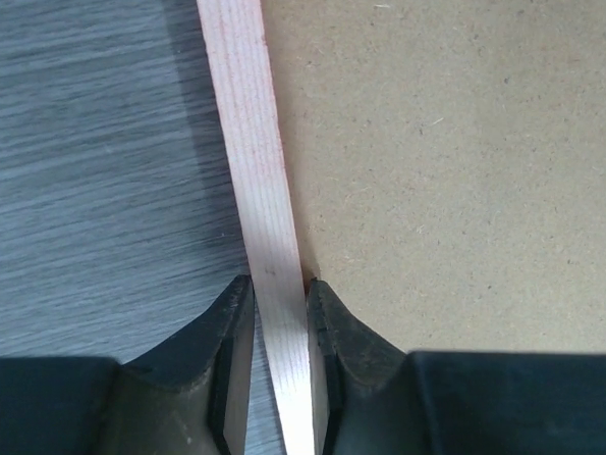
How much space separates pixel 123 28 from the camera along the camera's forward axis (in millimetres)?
121

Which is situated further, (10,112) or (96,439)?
(10,112)

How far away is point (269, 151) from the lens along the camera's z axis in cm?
13.4

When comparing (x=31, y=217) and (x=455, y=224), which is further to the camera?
(x=455, y=224)

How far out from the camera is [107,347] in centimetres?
15.4

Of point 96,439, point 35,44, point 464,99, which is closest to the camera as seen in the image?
point 96,439

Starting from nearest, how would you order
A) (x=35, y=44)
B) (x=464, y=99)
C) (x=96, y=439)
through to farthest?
(x=96, y=439) → (x=35, y=44) → (x=464, y=99)

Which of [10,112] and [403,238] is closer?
[10,112]

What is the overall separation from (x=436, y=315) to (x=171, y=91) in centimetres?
12.1

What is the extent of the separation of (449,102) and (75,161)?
11.6cm

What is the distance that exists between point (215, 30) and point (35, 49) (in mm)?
50

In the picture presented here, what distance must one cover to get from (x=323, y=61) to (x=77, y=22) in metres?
0.069

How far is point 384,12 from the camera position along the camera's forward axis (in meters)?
0.125

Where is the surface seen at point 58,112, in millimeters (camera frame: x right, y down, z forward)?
(-71, -33, 125)

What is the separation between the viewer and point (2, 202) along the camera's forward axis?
0.426ft

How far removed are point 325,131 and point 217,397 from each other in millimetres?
84

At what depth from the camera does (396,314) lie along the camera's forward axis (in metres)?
0.164

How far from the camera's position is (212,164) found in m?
0.139

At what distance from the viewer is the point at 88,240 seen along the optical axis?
0.139m

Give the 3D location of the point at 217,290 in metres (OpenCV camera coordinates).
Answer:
(-0.030, 0.022, 0.155)

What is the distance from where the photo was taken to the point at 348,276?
15.5 cm

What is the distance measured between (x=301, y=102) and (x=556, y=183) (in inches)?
3.73

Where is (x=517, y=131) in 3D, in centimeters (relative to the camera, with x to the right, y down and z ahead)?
(7.0, -3.1, 14.6)
